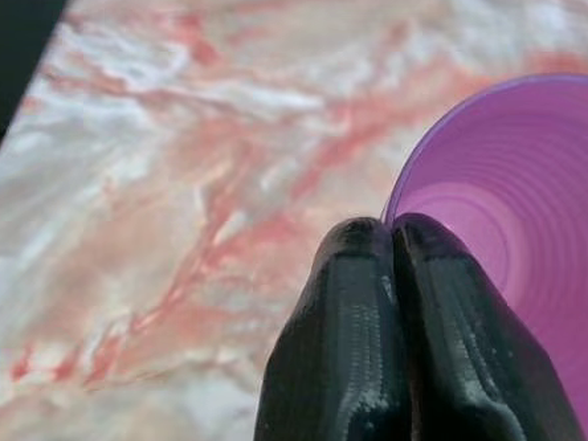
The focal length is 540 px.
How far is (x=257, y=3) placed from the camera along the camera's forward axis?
581 millimetres

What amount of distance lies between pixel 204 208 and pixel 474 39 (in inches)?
11.90

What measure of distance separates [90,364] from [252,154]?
175 millimetres

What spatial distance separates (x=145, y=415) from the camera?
0.824 ft

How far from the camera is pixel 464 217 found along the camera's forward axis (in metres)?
0.160

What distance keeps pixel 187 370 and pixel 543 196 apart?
187 millimetres

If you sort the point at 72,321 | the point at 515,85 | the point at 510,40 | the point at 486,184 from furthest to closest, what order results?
the point at 510,40 → the point at 72,321 → the point at 486,184 → the point at 515,85

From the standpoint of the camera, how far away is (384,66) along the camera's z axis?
1.492 feet

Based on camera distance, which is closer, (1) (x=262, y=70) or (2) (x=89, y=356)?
(2) (x=89, y=356)

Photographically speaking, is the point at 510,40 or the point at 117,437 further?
the point at 510,40

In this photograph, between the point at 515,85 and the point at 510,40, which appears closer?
the point at 515,85

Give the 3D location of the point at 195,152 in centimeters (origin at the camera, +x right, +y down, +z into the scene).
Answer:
(-7.0, -4.9, 39.2)

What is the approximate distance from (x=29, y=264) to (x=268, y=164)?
0.157 m

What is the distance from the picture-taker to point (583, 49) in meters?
0.445

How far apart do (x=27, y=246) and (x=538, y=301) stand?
0.296m

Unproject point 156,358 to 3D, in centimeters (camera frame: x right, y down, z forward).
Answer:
(-6.6, 6.7, 27.2)

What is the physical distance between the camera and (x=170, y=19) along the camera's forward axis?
1.868 ft

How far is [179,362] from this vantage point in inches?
10.57

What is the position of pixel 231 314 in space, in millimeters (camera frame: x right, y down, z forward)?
(-32, 49, 286)

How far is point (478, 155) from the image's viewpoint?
14.4 cm

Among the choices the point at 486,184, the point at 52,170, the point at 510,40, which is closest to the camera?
the point at 486,184

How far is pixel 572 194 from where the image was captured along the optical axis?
13.8 cm

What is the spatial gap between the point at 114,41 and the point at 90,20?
0.225 feet
